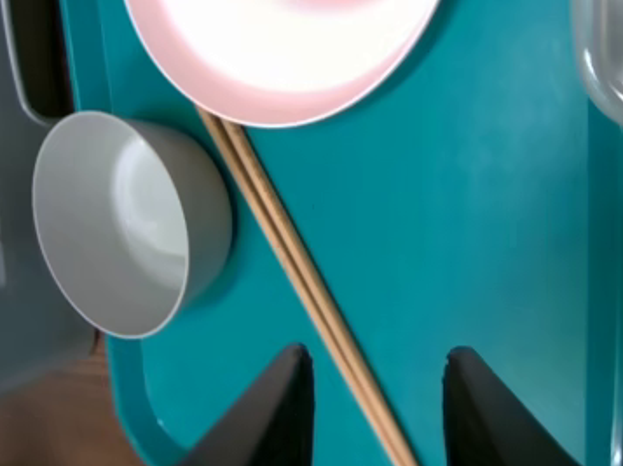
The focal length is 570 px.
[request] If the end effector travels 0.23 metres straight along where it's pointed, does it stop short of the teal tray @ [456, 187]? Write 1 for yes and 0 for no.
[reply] 0
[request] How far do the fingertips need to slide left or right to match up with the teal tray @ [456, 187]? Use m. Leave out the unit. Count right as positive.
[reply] +0.035
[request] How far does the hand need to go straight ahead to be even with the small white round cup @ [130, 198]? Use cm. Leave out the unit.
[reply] 23.1
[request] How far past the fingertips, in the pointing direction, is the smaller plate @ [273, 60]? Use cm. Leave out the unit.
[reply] 20.4
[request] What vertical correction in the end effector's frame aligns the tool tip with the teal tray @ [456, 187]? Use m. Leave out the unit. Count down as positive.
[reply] +0.042
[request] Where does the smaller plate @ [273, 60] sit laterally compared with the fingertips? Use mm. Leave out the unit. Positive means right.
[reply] -52
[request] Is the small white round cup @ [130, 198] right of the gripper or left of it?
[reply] left
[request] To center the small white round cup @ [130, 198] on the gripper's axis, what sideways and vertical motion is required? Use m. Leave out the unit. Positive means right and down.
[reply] (-0.150, +0.087)
